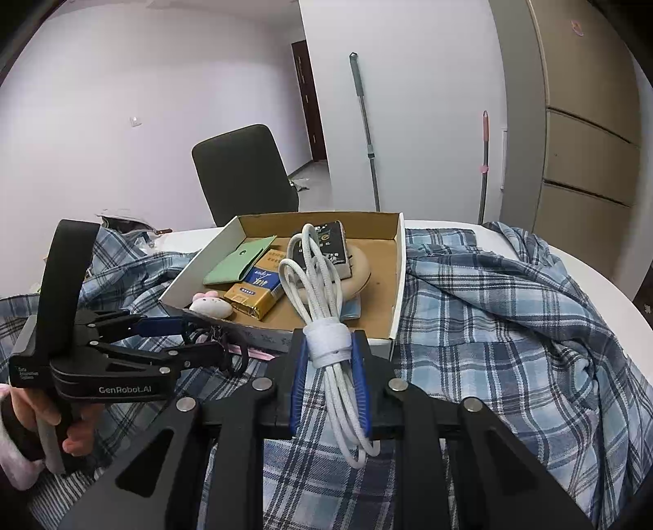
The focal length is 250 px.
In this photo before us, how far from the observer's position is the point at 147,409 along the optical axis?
6.54 inches

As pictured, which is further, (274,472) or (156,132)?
(156,132)

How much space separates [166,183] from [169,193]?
91mm

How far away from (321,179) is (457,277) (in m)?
3.181

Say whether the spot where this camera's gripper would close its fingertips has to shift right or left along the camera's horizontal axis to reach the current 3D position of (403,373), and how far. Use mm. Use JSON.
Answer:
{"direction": "right", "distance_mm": 60}

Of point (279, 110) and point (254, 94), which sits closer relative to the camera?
point (254, 94)

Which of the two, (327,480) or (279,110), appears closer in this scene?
(327,480)

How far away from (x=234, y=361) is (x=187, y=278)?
0.421 ft

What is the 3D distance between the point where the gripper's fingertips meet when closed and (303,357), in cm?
3.3

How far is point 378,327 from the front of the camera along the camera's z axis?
0.217 m

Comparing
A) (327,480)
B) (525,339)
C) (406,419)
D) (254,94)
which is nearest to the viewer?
(406,419)

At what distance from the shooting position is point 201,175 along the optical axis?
927 millimetres

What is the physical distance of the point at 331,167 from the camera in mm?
1301

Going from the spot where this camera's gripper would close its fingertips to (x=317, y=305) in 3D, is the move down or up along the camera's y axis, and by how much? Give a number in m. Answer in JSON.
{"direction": "up", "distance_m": 0.020}

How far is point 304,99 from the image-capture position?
3326 mm

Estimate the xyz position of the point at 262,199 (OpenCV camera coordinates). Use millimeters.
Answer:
(-281, -326, 1067)

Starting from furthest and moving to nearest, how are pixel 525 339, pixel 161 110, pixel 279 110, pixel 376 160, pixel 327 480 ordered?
1. pixel 279 110
2. pixel 161 110
3. pixel 376 160
4. pixel 525 339
5. pixel 327 480

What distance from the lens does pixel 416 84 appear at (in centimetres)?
87.7

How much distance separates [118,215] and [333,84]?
3.684ft

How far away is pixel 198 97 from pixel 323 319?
2.502 meters

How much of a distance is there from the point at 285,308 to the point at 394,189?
3.903 feet

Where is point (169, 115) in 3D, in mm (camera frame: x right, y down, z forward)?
(-1251, -1266, 1431)

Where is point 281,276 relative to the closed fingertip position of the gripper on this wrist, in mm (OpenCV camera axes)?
(-28, -34, 24)

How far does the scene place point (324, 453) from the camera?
13.8 centimetres

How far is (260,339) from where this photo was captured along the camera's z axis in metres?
0.202

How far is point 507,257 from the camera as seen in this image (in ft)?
0.877

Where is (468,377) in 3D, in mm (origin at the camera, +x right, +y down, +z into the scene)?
(112, 82, 160)
